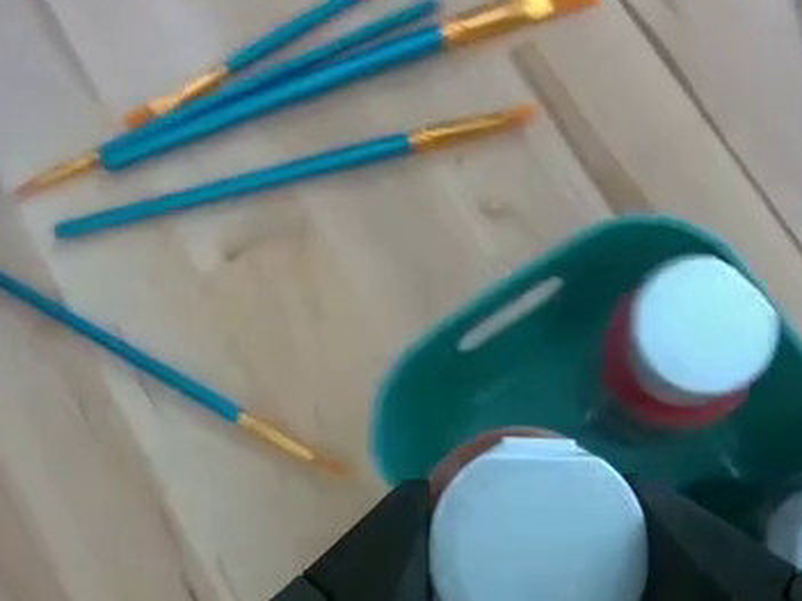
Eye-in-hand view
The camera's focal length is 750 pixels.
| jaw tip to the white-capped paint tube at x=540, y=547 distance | 1.7 centimetres |
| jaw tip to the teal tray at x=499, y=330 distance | 10.2 centimetres |
